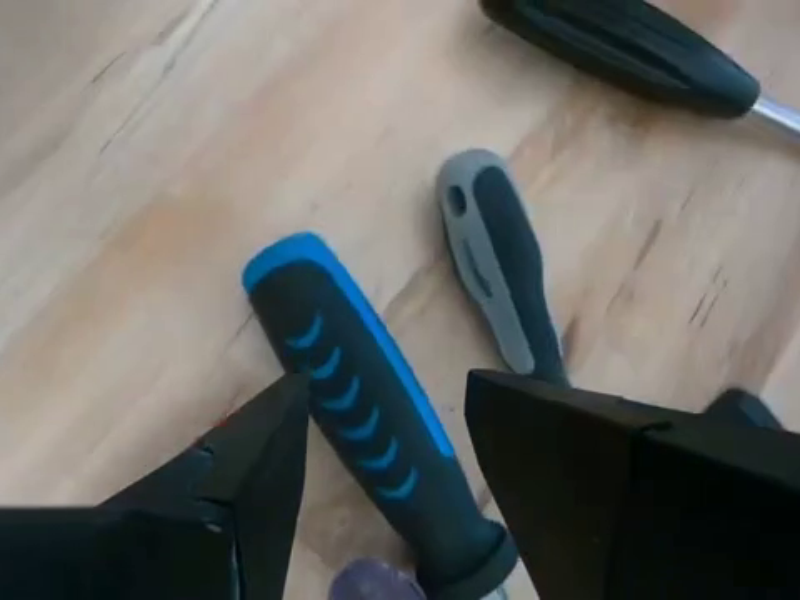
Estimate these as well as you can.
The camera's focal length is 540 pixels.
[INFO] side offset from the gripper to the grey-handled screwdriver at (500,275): 4.3 centimeters right
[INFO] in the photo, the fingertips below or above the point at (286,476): above
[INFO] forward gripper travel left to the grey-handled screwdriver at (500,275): 7.4 centimeters
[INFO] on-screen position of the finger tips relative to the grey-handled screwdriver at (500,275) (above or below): below
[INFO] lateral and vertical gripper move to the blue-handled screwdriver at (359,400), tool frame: 0.4 centimeters left / 2.2 centimeters down
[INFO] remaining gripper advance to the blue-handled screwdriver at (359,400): 3.8 centimeters
